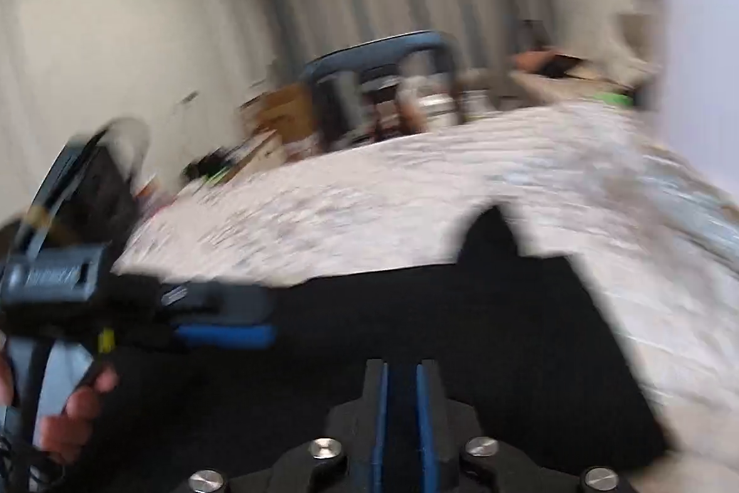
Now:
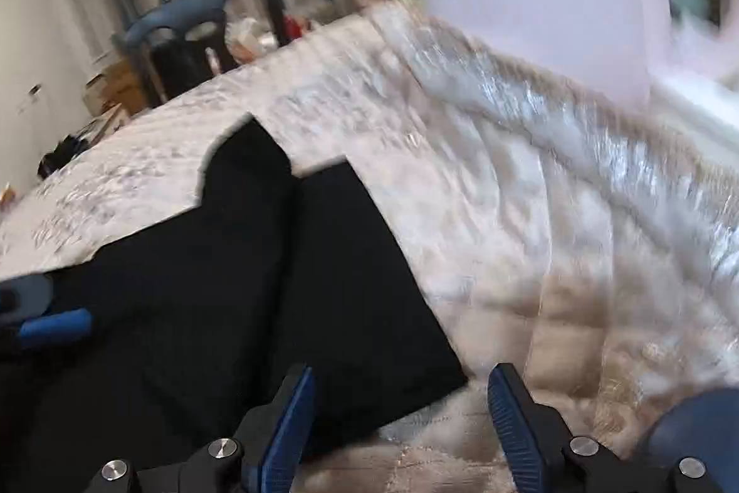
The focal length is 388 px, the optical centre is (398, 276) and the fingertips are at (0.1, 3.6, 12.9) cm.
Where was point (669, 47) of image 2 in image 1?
out of view
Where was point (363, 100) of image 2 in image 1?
[577, 198]
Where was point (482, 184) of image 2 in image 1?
[689, 300]
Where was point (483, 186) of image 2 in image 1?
[690, 302]
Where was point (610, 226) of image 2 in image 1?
out of view
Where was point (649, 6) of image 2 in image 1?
out of view
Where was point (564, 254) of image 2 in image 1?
out of view
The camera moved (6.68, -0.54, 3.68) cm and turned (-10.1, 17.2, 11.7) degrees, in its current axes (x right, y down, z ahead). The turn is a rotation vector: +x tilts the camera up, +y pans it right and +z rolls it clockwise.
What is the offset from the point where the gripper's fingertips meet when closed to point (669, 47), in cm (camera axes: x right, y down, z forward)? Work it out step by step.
Match in image 1: out of view, so can't triangulate
Estimated depth ~ 12.4 cm
Right of the camera ~ 12.7 cm
Down from the camera ~ -10.8 cm
From the fingertips = (right, down, depth) - fingertips = (12.7, -10.8, 12.4) - (0.1, 3.6, 12.9) = (12.6, -14.4, -0.5) cm
Is that point where the fingertips would close? no
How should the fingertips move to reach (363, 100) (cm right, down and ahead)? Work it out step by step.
Match in image 1: (577, 198)
Lens distortion: too large to triangulate
Estimated depth ~ 29.3 cm
Right of the camera ~ -2.8 cm
Down from the camera ~ -14.4 cm
From the fingertips = (right, down, depth) - fingertips = (-2.8, -14.4, 29.3) - (0.1, 3.6, 12.9) = (-2.9, -18.0, 16.4) cm
Is that point where the fingertips would close? no
